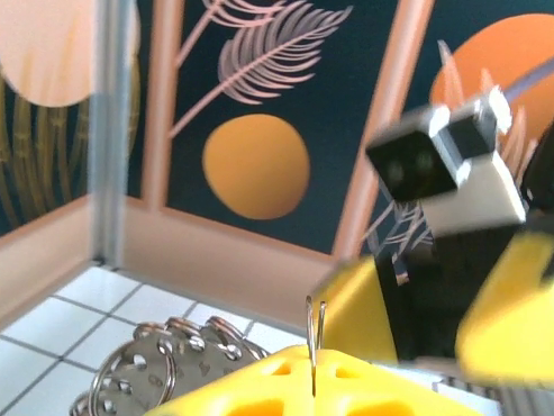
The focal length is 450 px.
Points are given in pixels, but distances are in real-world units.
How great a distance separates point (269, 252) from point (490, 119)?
1.939ft

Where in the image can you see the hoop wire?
(315,325)

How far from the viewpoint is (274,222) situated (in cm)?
75.5

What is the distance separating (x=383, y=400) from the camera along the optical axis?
70 mm

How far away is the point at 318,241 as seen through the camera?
746 millimetres

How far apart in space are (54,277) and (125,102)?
30.5cm

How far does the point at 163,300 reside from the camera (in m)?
0.736

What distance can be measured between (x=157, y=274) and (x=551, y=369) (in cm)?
79.3

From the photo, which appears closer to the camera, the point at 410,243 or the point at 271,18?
the point at 271,18

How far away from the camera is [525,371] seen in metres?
0.136

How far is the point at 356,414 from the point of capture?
0.233 feet

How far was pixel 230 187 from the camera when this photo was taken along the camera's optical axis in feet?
2.476

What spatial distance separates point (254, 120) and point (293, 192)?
13.1 cm

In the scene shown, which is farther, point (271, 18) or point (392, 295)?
point (271, 18)

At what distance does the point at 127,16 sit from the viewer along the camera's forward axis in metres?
0.684

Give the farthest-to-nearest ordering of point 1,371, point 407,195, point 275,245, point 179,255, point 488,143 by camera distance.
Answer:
point 179,255, point 275,245, point 1,371, point 407,195, point 488,143

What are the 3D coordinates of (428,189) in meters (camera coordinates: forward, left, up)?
(0.222, -0.077, 0.009)

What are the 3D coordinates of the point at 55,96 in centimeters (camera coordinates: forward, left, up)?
(64.3, 31.1, 15.7)
